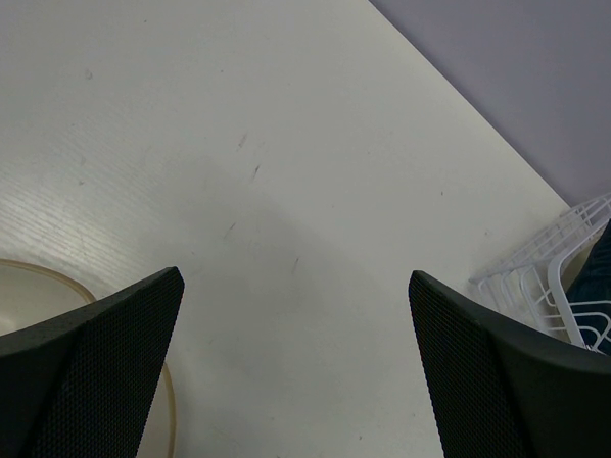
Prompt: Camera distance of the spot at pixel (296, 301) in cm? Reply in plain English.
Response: Measured from the camera, the spot at pixel (296, 301) is 33.8cm away.

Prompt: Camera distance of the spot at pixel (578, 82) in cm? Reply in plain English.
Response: In camera coordinates, the spot at pixel (578, 82) has a depth of 44.7cm.

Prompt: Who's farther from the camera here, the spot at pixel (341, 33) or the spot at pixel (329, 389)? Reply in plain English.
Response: Of the spot at pixel (341, 33) and the spot at pixel (329, 389), the more remote from the camera is the spot at pixel (341, 33).

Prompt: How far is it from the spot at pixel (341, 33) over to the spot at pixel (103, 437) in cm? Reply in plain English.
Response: From the spot at pixel (341, 33) to the spot at pixel (103, 437) it is 42.4cm.

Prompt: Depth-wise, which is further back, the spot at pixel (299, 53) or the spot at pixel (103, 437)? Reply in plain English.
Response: In terms of distance to the camera, between the spot at pixel (299, 53) and the spot at pixel (103, 437) the larger belongs to the spot at pixel (299, 53).

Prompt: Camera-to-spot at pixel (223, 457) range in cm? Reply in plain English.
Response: Relative to the camera, the spot at pixel (223, 457) sits at a depth of 28.7cm.

